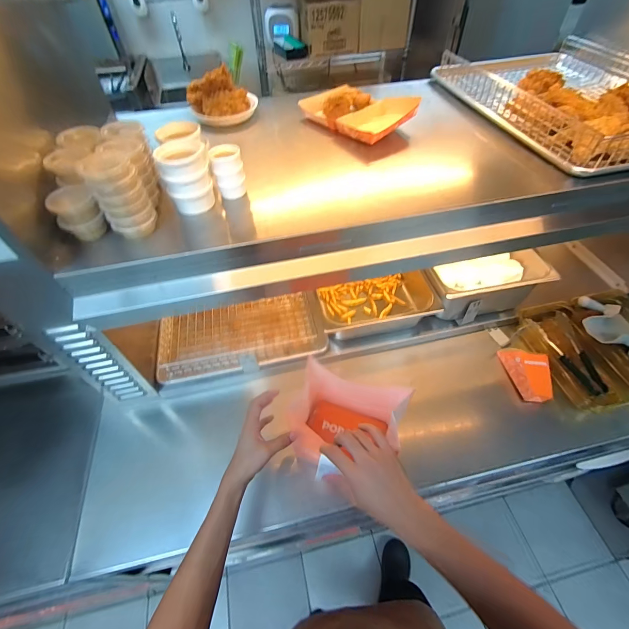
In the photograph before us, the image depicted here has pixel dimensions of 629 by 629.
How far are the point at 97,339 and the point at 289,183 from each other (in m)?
0.49

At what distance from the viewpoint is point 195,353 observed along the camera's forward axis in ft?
2.94

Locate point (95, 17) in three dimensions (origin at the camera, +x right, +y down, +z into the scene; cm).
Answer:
(-109.9, -149.0, 164.6)

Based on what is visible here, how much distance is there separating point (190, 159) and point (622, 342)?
1086 mm

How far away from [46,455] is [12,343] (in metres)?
0.47

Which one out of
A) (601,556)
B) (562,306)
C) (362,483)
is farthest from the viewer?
(601,556)

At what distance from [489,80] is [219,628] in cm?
186.8

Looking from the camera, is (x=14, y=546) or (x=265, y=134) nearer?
(x=265, y=134)

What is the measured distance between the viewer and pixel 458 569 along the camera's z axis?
1.244ft

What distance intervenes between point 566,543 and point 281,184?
1673mm

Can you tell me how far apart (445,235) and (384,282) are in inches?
15.54

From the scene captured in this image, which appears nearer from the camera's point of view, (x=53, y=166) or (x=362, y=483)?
(x=362, y=483)

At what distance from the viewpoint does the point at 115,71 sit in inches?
73.10

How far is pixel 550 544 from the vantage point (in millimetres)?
1274

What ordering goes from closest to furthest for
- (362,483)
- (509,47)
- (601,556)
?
(362,483)
(601,556)
(509,47)

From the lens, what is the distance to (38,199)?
524mm

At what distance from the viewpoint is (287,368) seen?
88.3 centimetres

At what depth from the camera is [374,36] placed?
1.84 m

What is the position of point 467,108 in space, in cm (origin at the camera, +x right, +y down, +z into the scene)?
(40.2, -54.3, 86.6)

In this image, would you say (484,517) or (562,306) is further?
(484,517)

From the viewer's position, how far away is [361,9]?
174.6 cm

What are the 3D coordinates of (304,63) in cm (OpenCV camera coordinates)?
(-5.5, -144.7, 189.1)

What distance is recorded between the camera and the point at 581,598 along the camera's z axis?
1197mm
